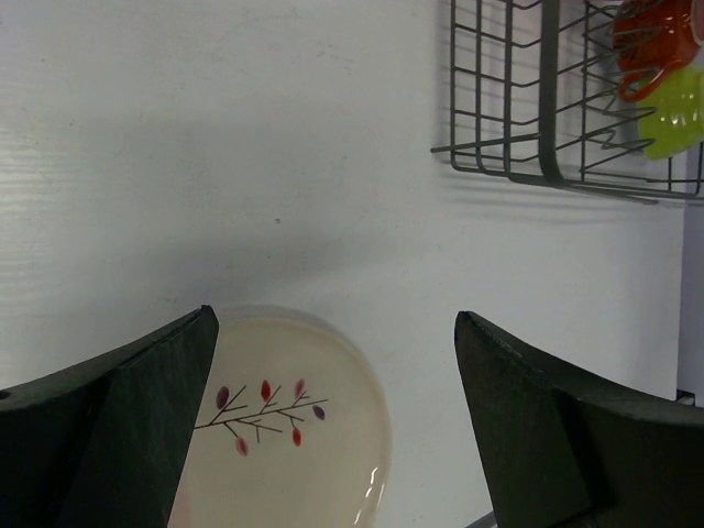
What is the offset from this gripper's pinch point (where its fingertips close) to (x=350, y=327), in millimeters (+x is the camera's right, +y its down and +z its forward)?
(6, 24, 147)

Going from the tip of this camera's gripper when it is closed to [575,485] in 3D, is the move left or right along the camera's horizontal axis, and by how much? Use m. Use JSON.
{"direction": "right", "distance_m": 0.043}

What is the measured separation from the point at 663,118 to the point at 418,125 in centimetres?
29.6

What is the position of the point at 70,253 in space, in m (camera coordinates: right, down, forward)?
(-0.135, -0.006, 0.206)

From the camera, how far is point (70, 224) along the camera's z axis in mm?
205

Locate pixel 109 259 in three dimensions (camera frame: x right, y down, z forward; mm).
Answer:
(-121, -4, 215)

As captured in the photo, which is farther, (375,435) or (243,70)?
(375,435)

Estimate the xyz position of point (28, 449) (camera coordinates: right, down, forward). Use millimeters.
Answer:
(-49, 28, 64)

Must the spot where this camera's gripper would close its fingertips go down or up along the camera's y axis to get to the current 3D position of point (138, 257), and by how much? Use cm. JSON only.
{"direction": "up", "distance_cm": 2.2}

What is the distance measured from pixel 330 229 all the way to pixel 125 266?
122 mm

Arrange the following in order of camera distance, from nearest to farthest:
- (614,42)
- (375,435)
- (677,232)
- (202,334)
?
(202,334), (375,435), (614,42), (677,232)

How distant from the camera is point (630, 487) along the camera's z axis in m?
0.059

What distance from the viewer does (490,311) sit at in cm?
37.6

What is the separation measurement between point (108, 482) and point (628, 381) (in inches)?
23.90

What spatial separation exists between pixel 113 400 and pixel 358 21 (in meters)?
0.278

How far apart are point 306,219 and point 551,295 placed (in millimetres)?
281

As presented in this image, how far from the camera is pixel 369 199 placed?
0.297m

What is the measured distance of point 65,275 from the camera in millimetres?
205

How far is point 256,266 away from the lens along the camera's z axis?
257 millimetres

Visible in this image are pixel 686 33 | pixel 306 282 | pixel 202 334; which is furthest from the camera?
pixel 686 33

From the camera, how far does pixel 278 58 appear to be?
0.255 meters

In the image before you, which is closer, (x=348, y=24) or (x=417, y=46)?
(x=348, y=24)

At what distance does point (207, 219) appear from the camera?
0.239m

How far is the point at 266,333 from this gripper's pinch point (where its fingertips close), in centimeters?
11.9

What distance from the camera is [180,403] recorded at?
4.72 inches

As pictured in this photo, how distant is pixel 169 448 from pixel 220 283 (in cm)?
14.1
